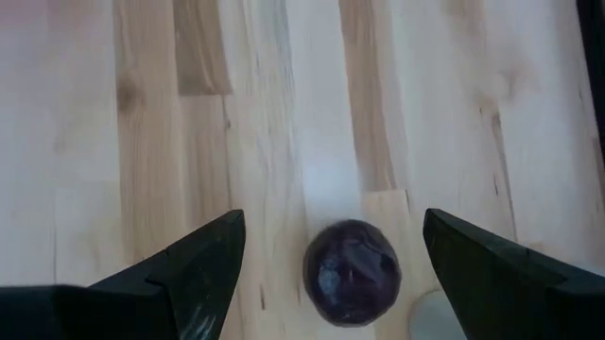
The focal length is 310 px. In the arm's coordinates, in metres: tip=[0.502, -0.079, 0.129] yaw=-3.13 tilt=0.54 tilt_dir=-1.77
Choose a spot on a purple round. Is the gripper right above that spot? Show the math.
Purple round: pixel (352, 272)
Where the gripper would land: (300, 223)
Gap right in the picture: about 0.026 m
Gap up in the picture: about -0.028 m
Picture right, in the arm's axes = (cos(yaw), sin(yaw)) = (cos(-3.13), sin(-3.13)) = (-1.000, -0.012)
Picture up, in the arm's axes = (-sin(yaw), cos(yaw)) = (0.012, -1.000)
Move = gap right * picture right + gap up * picture up = 0.026 * (-1.000, -0.012) + (-0.028) * (0.012, -1.000) = (-0.026, 0.028) m
Goal = tip + move = (0.502, -0.079) + (-0.026, 0.028) = (0.476, -0.051) m
Length of the move = sqrt((-0.026)^2 + 0.028^2) = 0.038 m
Lined up (within 0.02 m)? 0.038 >= 0.02, so no
